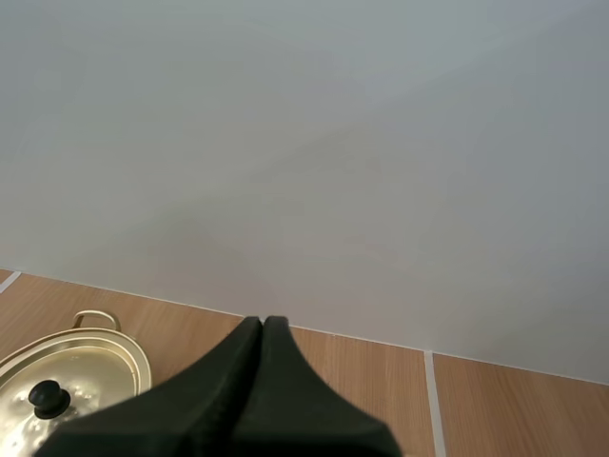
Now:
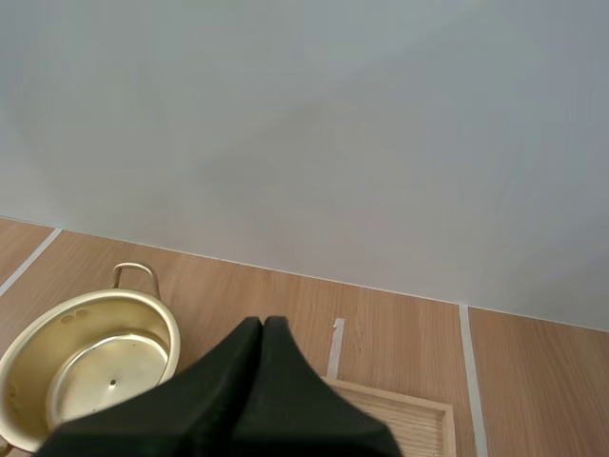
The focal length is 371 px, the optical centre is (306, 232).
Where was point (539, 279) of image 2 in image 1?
[497, 325]
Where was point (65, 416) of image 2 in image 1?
out of view
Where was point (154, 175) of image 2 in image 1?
[124, 221]
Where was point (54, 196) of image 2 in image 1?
[16, 239]
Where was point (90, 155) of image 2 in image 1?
[59, 200]
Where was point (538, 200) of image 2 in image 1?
[491, 252]
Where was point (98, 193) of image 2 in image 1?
[64, 237]
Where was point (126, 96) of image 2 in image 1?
[100, 145]
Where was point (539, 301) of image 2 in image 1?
[498, 346]
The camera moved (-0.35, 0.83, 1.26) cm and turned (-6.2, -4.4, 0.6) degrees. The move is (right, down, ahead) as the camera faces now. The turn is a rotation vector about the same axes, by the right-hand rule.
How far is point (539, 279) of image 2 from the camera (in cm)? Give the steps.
Same point in image 1: (497, 325)
Lens distortion: small
With the camera's turn undone = (497, 325) rotated by (6.2, 4.4, -0.6) degrees = (531, 284)
Shift in x = 531 − 539 = -8 px, too small to triangulate
Depth by eye ≈ 43.9 cm
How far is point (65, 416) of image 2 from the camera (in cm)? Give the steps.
Same point in image 1: out of view, so can't triangulate
Depth by eye ≈ 37.6 cm
